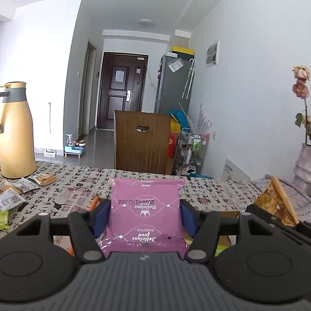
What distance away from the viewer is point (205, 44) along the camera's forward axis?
2.272m

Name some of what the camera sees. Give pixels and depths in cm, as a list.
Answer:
- pink packet [145,208]: 13.4 cm

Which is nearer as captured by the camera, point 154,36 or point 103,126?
point 154,36

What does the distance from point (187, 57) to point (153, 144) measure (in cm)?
231.2

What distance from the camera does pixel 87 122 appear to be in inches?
145.99

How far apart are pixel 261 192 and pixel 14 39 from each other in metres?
3.649

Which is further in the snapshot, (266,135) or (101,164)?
(101,164)

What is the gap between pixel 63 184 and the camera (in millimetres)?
487

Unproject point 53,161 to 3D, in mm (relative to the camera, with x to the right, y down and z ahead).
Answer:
(-1498, 80, 2332)

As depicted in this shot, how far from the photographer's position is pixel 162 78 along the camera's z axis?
110.78 inches

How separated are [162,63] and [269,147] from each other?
2.404 meters

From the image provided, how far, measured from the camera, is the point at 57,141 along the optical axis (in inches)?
97.45

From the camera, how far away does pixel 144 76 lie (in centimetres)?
435.2

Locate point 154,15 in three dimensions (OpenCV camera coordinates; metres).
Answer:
(0.034, -2.697, 2.661)

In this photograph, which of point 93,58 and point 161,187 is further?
point 93,58

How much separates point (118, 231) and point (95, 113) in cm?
455.2

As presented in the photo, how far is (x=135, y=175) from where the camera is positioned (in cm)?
63.4

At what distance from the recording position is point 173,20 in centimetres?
279.5
